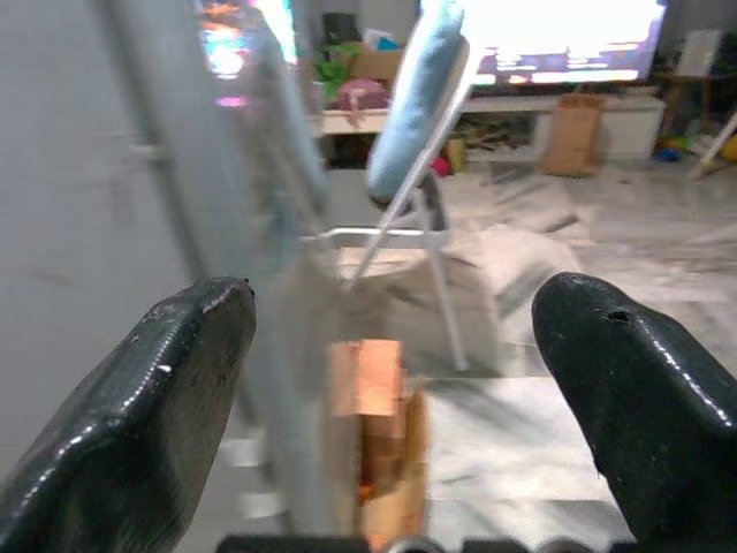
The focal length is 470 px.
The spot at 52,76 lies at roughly 9.1 in from the camera.
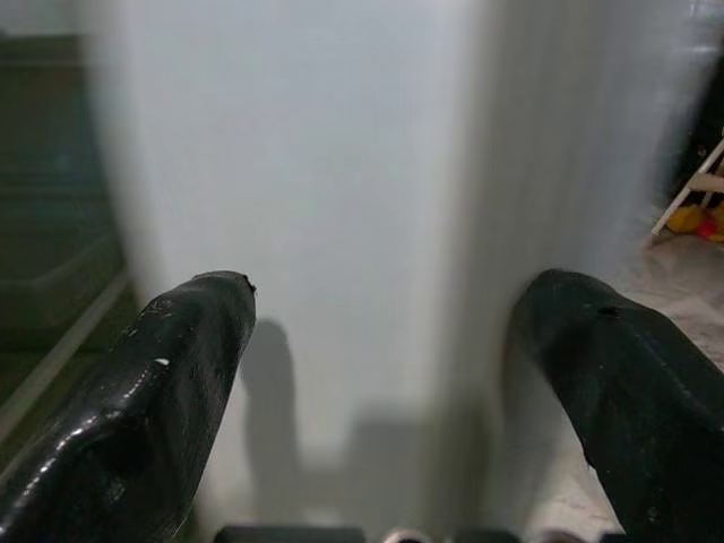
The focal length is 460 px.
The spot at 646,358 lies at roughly 2.7 in from the camera.
